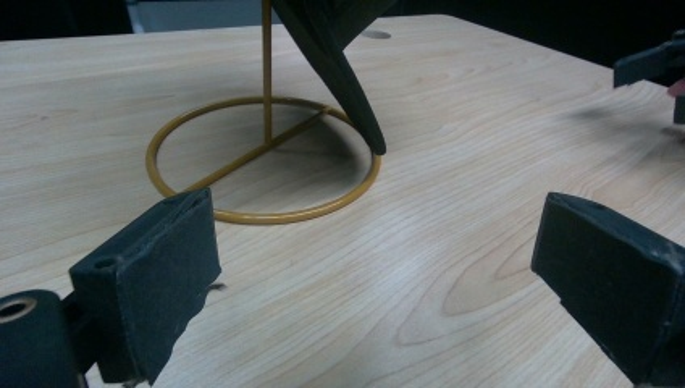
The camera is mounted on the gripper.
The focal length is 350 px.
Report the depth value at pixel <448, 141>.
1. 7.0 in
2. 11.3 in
2.
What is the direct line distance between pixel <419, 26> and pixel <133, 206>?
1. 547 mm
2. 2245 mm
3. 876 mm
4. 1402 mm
1.
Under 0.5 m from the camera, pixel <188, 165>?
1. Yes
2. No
1.
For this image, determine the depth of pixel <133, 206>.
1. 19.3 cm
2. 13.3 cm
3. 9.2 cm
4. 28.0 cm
1.
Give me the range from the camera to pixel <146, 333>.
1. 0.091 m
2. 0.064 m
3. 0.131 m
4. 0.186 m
2.
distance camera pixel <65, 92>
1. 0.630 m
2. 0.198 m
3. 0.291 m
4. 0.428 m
3.
